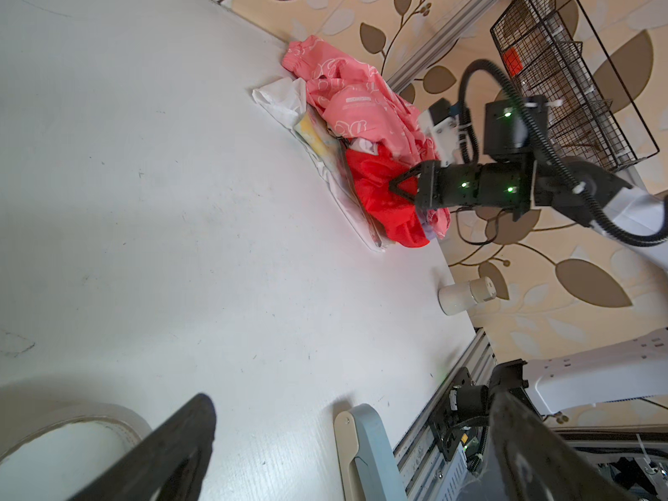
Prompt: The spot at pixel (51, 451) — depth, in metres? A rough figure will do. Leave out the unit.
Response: 0.19

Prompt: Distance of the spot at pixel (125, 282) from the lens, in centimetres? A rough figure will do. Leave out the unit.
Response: 25

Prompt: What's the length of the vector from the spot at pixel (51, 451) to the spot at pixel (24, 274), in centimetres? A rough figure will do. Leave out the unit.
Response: 11

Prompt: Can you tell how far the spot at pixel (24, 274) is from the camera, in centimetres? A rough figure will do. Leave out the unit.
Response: 22

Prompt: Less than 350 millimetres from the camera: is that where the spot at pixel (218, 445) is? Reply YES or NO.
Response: YES

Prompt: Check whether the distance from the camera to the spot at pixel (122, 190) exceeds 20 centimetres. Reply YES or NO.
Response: YES

